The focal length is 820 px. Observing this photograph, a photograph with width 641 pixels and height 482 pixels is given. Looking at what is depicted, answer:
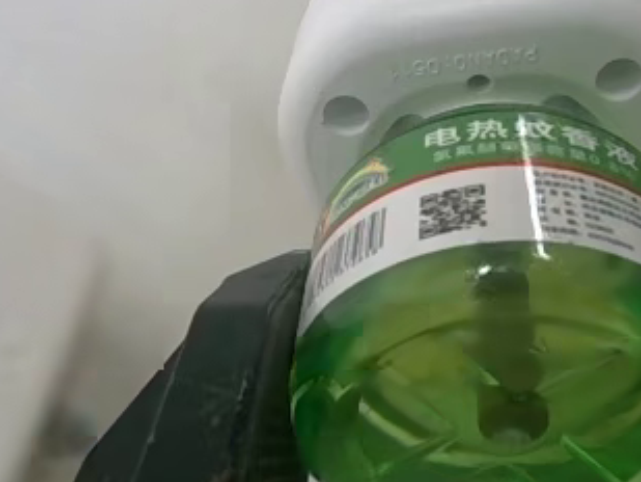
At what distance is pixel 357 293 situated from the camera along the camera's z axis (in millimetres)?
71

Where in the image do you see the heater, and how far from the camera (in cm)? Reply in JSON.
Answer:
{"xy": [480, 17], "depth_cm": 8.7}

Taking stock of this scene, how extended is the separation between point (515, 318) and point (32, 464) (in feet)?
0.560

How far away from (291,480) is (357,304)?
0.019 m

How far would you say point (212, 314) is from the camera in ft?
0.257

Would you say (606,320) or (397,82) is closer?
(606,320)

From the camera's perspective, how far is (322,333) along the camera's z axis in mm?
73

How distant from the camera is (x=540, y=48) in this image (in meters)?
0.087

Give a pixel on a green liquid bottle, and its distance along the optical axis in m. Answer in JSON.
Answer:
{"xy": [513, 352], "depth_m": 0.068}

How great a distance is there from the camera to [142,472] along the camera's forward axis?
0.064 meters

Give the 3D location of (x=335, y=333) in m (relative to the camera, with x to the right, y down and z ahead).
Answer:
(0.001, 0.008, 0.072)

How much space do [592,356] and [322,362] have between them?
0.023 metres

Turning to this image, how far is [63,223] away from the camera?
0.689 feet

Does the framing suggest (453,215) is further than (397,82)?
No

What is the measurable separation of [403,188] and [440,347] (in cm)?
1.5

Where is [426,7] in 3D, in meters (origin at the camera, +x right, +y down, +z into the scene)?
(0.011, -0.026, 0.089)

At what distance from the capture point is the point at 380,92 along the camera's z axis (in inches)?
3.66

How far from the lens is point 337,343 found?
0.072 metres
